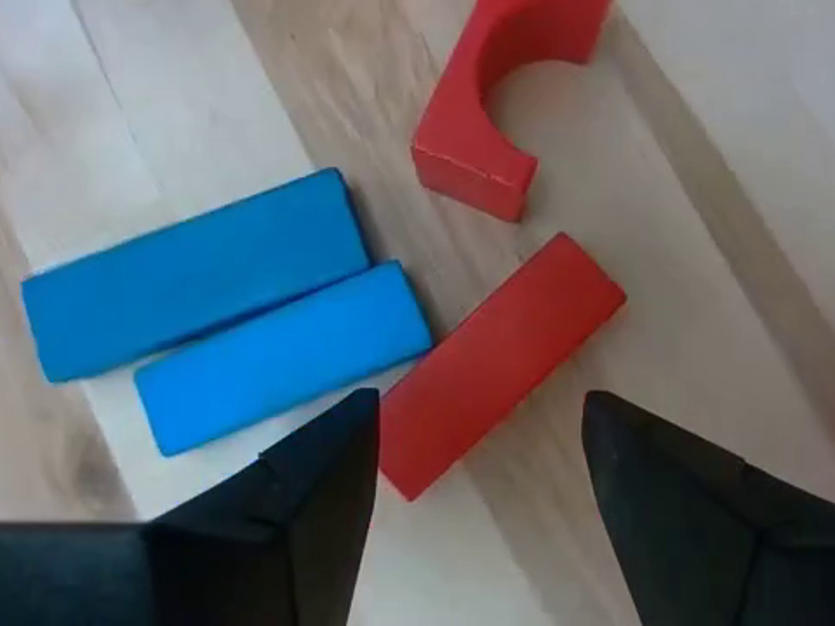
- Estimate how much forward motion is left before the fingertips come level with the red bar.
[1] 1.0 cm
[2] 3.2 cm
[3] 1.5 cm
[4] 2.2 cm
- [2] 3.2 cm
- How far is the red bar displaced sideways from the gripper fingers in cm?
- Right by 0.6 cm
